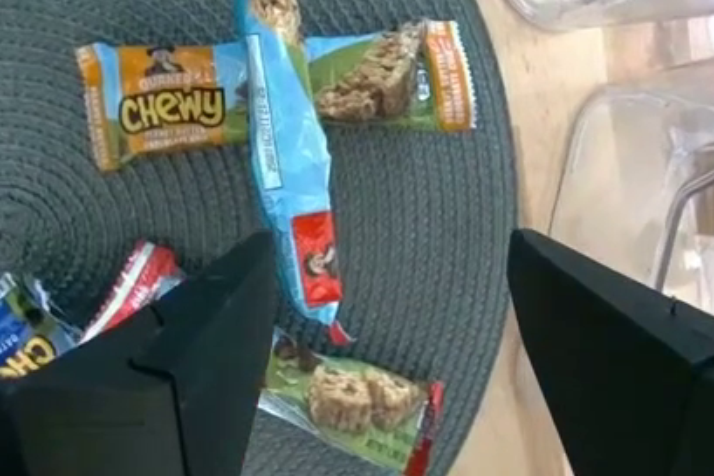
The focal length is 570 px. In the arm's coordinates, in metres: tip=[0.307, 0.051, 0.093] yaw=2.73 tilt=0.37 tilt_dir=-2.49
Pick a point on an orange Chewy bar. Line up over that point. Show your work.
Orange Chewy bar: pixel (173, 107)
Where the gripper would land: (330, 207)
Error right in the image ≈ -0.054 m
Error up in the image ≈ 0.035 m
Image right, in the arm's axes = (cos(yaw), sin(yaw)) = (cos(2.73), sin(2.73)) = (-0.916, 0.400)
Image up, in the arm's axes = (-sin(yaw), cos(yaw)) = (-0.400, -0.916)
Move = error right × image right + error up × image up = -0.054 × (-0.916, 0.400) + 0.035 × (-0.400, -0.916) = (0.035, -0.054) m
Target = tip + move = (0.307, 0.051) + (0.035, -0.054) = (0.342, -0.003) m
Length of the move = √(0.035² + (-0.054)²) = 0.064 m
Lined up before the move (within 0.02 m)? 0.064 ≥ 0.02, so no
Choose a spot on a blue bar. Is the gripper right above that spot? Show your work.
Blue bar: pixel (288, 150)
Where the gripper would land: (330, 207)
Error right in the image ≈ -0.018 m
Error up in the image ≈ 0.022 m
Image right, in the arm's axes = (cos(yaw), sin(yaw)) = (cos(2.73), sin(2.73)) = (-0.916, 0.400)
Image up, in the arm's axes = (-sin(yaw), cos(yaw)) = (-0.400, -0.916)
Move = error right × image right + error up × image up = -0.018 × (-0.916, 0.400) + 0.022 × (-0.400, -0.916) = (0.008, -0.027) m
Target = tip + move = (0.307, 0.051) + (0.008, -0.027) = (0.315, 0.024) m
Length of the move = √(0.008² + (-0.027)²) = 0.028 m
Lined up (within 0.02 m)? 0.028 ≥ 0.02, so no
